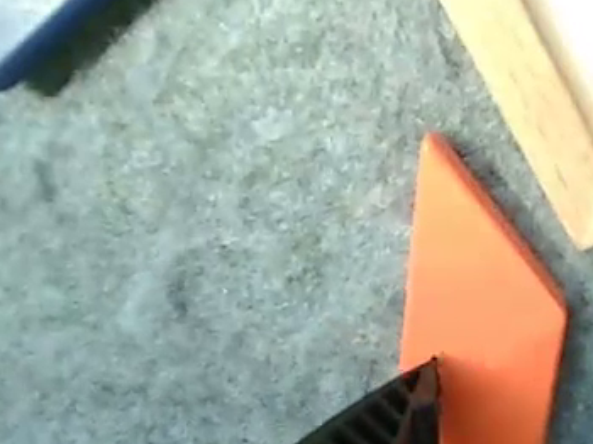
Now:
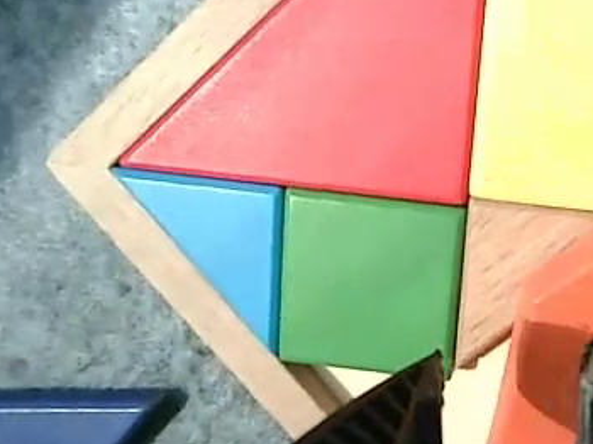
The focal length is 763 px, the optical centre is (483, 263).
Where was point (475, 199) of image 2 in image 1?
out of view
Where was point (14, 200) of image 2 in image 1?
out of view
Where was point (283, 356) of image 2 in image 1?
out of view
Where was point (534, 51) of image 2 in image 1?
out of view
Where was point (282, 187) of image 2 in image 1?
out of view
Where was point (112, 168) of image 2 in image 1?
out of view
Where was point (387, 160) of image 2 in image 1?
out of view
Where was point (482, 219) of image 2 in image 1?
out of view
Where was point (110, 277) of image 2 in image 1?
out of view
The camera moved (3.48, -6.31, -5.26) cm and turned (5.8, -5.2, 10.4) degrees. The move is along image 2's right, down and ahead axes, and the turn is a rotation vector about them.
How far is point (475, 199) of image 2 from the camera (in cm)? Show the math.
Match in image 1: out of view, so can't triangulate
Depth by eye ≈ 14.3 cm
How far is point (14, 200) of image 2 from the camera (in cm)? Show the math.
Match in image 1: out of view, so can't triangulate
Depth by eye ≈ 16.3 cm
